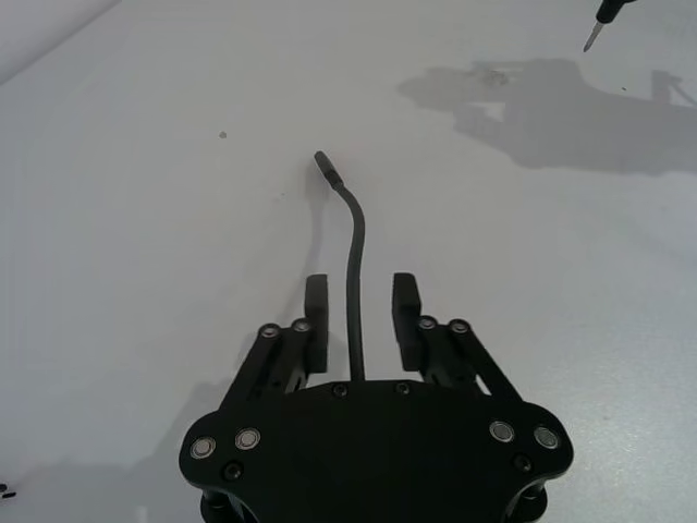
Operator: Length of the straight line joining the surface at x=158, y=253 and the table located at x=131, y=217, in mm? Number only.
Robot: 40
Operator: What's the depth to the surface at x=158, y=253, in mm? Number only.
Robot: 304
Operator: Is it the surface at x=401, y=100 or the surface at x=538, y=308 that's closer to the camera?
Robot: surface at x=538, y=308
Operator: What's the distance from my viewpoint to the table located at x=131, y=217, in mm? Number only.
Robot: 317
Operator: Which is the far one, the surface at x=441, y=460 or the surface at x=200, y=392?
Robot: surface at x=200, y=392
Operator: I want to know how far the surface at x=441, y=460 is from the surface at x=538, y=308. I need it in mm. Number only.
Robot: 200
